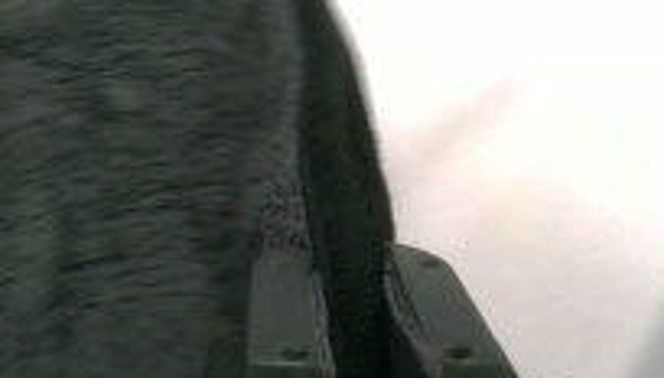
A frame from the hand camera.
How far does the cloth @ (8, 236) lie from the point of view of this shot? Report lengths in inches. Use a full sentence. The cloth @ (8, 236) lies at roughly 4.7 in from the camera.
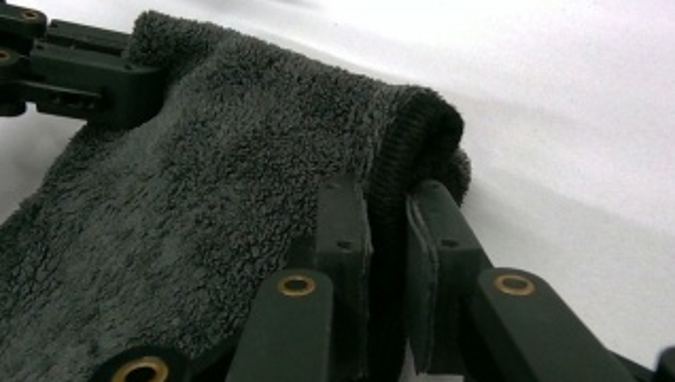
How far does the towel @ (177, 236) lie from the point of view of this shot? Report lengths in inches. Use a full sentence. The towel @ (177, 236) lies at roughly 4.4 in from the camera.
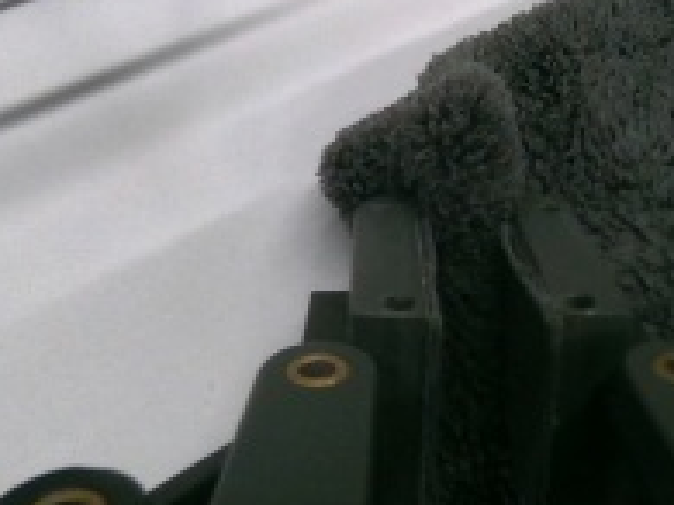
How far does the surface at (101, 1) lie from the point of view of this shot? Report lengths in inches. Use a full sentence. The surface at (101, 1) lies at roughly 5.1 in from the camera.
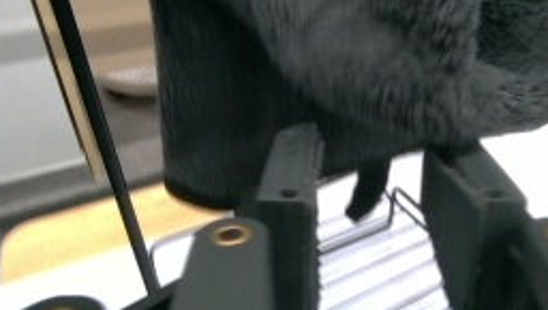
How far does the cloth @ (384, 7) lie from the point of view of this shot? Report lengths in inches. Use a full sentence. The cloth @ (384, 7) lies at roughly 3.5 in from the camera.
